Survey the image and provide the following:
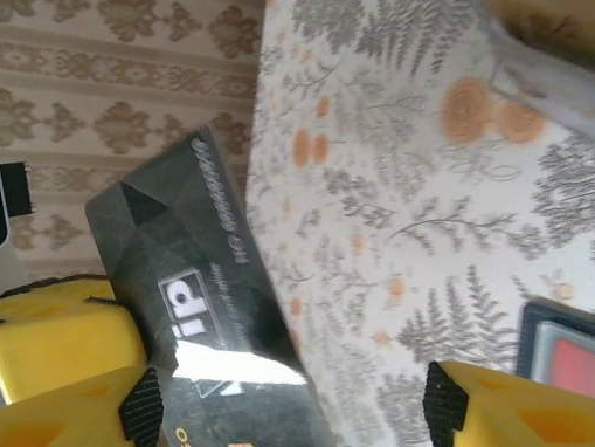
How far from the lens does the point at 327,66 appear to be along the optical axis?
0.42 meters

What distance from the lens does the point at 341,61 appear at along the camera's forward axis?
0.40 meters

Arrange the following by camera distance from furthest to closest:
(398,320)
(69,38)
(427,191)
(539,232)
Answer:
(69,38), (398,320), (427,191), (539,232)

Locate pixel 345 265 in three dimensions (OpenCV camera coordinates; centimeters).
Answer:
(4.1, 3.5, 39.1)

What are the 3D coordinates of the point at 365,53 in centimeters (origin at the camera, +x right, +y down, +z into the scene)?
(5.4, -13.7, 36.3)

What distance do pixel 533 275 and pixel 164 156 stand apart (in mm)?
204

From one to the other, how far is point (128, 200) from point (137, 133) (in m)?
0.52

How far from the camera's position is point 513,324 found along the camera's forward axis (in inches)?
9.59

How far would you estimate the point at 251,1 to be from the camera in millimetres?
607

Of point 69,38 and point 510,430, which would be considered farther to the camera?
point 69,38

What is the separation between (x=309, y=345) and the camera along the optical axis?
451 millimetres

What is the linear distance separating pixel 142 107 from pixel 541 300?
51.7cm

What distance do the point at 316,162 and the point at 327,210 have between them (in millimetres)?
51

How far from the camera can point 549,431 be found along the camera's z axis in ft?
0.24

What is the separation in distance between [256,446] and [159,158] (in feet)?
0.22

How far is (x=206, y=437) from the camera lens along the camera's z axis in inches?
4.42

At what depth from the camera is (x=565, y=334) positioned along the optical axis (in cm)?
20.8

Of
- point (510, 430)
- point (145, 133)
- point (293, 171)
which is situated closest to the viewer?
point (510, 430)

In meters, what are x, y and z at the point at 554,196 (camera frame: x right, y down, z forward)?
(0.125, -0.013, 0.223)

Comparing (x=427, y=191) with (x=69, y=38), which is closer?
(x=427, y=191)

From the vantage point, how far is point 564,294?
0.22m

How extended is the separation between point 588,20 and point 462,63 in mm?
137

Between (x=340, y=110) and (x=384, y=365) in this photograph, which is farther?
(x=340, y=110)
